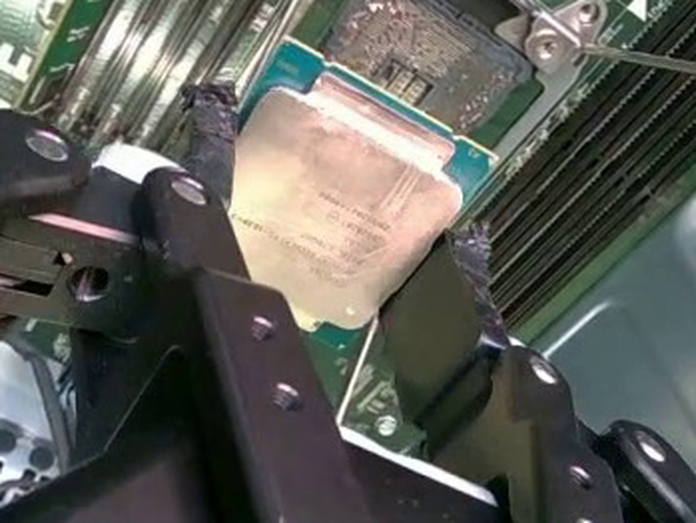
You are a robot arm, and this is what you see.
The z-distance from the camera to the surface at (687, 140) is 23 centimeters.
Between the surface at (651, 494) and the surface at (405, 170), the greater distance from the camera belongs to the surface at (405, 170).
For the surface at (318, 70) versus the surface at (268, 360), closer to the camera is the surface at (268, 360).
The scene depth at the surface at (138, 116) is 22 centimeters.
